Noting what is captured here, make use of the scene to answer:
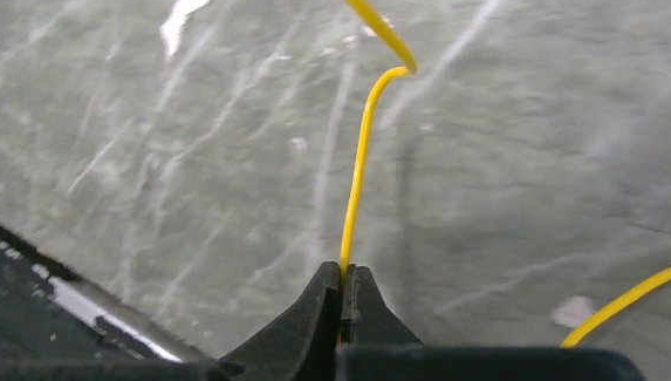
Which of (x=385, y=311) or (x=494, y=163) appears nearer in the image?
(x=385, y=311)

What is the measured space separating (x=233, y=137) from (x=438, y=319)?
0.099m

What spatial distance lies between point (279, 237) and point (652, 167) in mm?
119

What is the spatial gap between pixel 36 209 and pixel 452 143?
20.0 cm

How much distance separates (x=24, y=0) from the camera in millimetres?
252

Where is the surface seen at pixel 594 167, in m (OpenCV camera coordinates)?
(0.071, -0.006, 0.136)

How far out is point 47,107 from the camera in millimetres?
244

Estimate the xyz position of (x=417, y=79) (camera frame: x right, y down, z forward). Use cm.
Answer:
(2.6, -3.5, 16.0)

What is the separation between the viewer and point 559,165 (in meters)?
0.140

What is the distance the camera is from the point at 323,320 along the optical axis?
10.0 centimetres

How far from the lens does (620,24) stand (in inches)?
5.26

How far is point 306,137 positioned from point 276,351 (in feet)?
0.345

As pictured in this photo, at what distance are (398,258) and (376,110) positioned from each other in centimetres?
4.8

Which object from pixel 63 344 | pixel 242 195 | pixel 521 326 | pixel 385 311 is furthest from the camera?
pixel 63 344

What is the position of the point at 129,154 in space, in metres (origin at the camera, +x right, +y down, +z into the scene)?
(-0.086, -0.015, 0.219)

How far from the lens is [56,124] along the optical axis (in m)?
0.240

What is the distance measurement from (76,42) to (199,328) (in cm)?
13.8

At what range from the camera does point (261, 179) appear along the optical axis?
0.187m

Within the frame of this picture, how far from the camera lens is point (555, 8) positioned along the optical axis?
5.56 inches

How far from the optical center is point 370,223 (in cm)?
16.6

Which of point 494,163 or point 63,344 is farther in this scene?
point 63,344

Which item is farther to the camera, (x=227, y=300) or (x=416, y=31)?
(x=227, y=300)

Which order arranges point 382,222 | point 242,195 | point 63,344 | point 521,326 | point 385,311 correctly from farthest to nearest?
point 63,344 → point 242,195 → point 382,222 → point 521,326 → point 385,311
